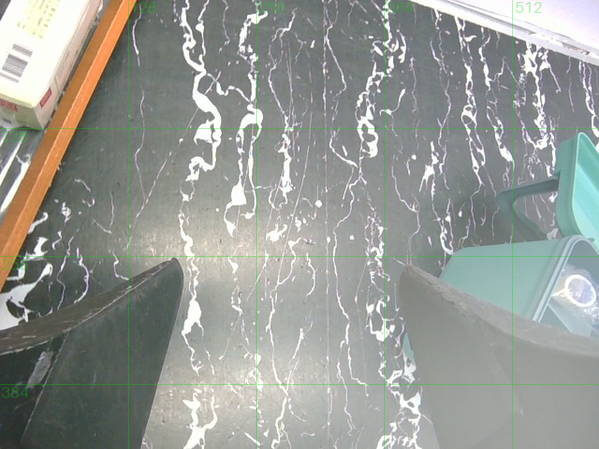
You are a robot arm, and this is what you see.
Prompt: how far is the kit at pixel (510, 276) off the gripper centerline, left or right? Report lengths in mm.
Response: Right by 195 millimeters.

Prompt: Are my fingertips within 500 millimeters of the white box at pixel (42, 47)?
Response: Yep.

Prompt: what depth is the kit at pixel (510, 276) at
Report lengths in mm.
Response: 325 millimeters.

